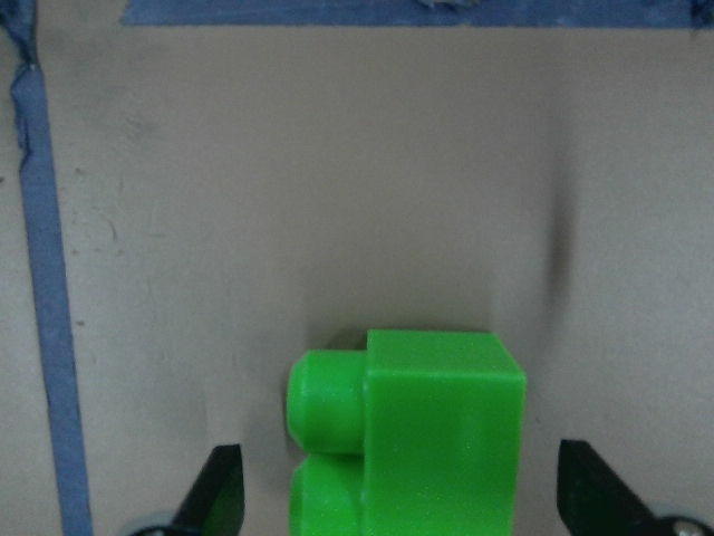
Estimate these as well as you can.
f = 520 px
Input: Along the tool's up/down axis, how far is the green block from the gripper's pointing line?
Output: Up: 1.0 inches
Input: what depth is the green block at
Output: 4.8 inches
